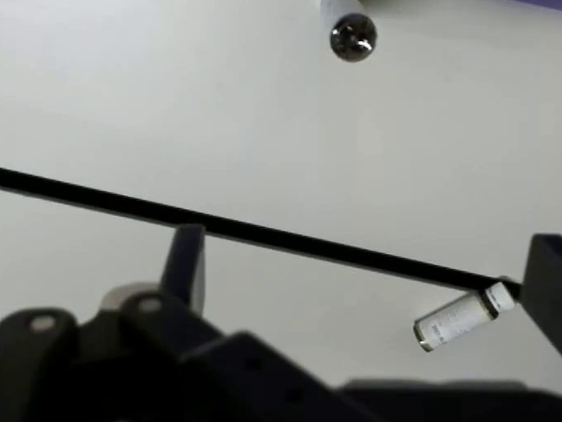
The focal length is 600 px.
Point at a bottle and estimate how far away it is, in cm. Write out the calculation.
Location: (469, 313)
Endpoints: (416, 338), (509, 292)
Apparent size = sqrt((509 - 416)**2 + (338 - 292)**2) = 104 px
True size ~ 8.1 cm
Distance = focal length * true size / apparent size = 600 * 8.1 / 104 = 46.7 cm
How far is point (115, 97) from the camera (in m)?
0.39
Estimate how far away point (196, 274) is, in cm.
13.2
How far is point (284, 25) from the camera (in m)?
0.37
